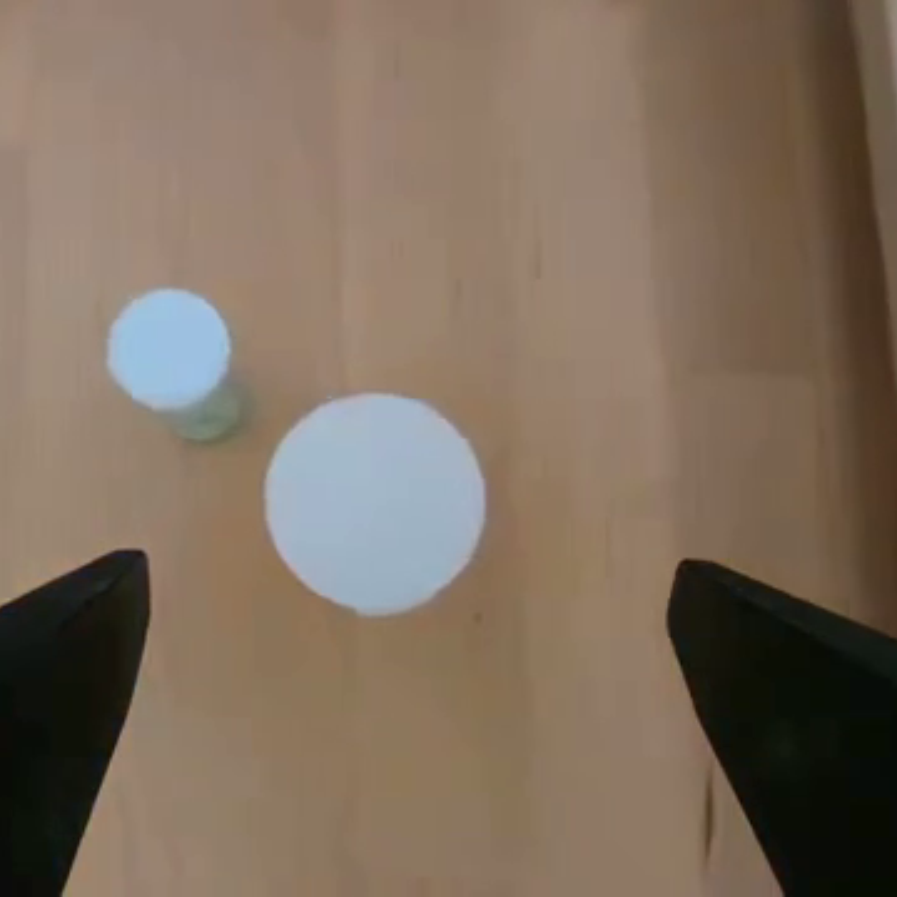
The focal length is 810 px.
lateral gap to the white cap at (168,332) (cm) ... left by 5
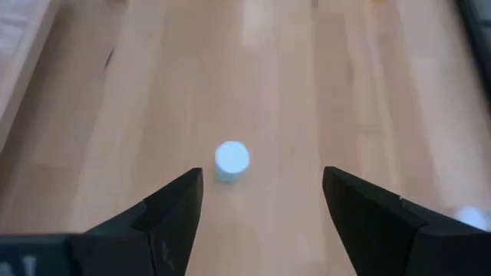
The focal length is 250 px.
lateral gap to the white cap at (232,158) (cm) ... left by 2
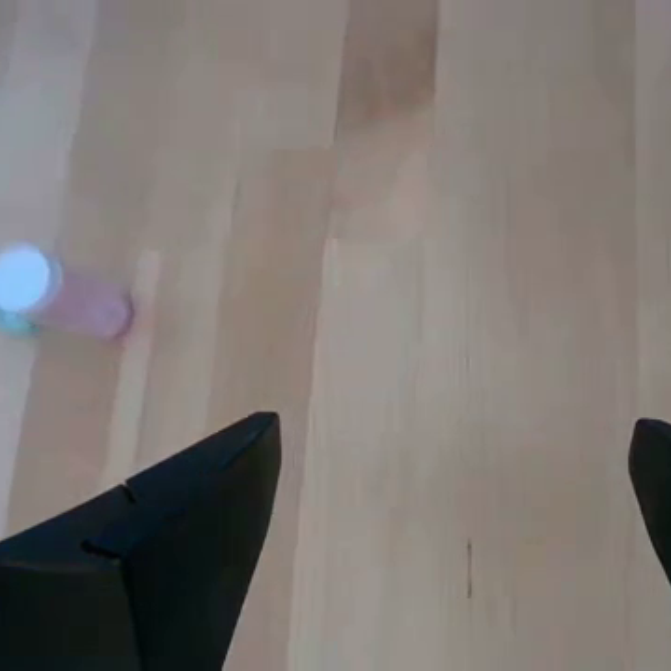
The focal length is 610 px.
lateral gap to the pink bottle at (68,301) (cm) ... left by 15
